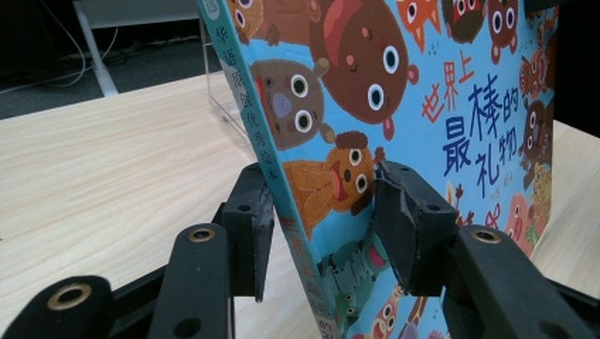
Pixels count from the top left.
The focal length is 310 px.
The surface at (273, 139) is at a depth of 0.074 meters.
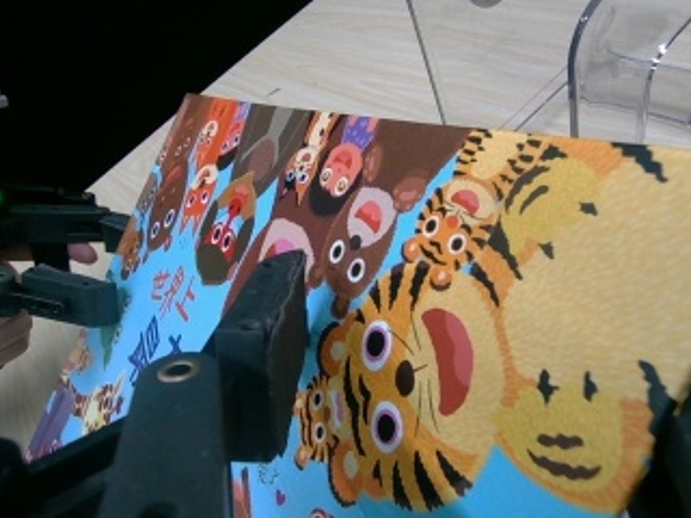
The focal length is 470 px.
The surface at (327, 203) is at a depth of 0.125 meters.
